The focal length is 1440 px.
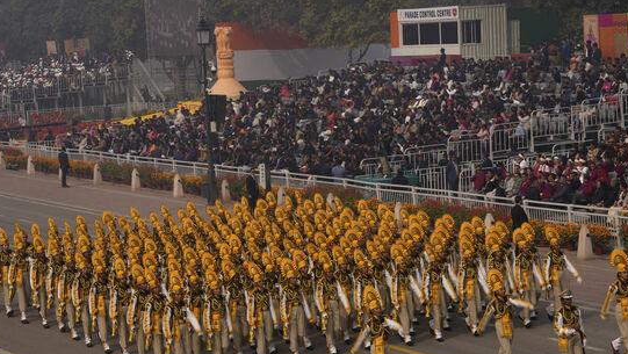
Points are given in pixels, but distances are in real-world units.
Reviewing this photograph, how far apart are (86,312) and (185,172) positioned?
897 inches

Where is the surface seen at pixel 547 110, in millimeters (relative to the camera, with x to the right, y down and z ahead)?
(7050, -1999, 43330)

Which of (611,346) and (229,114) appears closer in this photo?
(611,346)

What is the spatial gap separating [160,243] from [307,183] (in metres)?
13.7

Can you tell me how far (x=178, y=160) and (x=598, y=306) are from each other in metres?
25.0

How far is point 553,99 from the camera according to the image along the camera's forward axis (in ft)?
145

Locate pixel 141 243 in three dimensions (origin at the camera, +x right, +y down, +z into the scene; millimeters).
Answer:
(-3426, 1311, 28462)

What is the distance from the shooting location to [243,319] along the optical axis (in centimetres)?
2563

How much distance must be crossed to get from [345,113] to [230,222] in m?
20.1

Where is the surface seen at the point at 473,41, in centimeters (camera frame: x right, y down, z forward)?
(646, -551, 5822)

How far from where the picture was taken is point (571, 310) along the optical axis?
849 inches

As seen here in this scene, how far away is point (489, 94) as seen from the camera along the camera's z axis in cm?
4602

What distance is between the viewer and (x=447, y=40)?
58.9 meters

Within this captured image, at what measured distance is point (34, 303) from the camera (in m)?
29.9

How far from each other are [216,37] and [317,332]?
48.2 metres

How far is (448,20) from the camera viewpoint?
58475 mm

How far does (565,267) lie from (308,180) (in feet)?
56.3

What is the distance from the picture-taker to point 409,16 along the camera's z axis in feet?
198

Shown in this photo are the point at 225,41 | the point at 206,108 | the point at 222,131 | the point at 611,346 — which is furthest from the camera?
the point at 225,41

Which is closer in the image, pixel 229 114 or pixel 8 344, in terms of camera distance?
pixel 8 344

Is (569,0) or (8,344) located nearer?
(8,344)

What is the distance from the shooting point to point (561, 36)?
199ft

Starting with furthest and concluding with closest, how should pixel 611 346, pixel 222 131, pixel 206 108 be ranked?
pixel 222 131, pixel 206 108, pixel 611 346
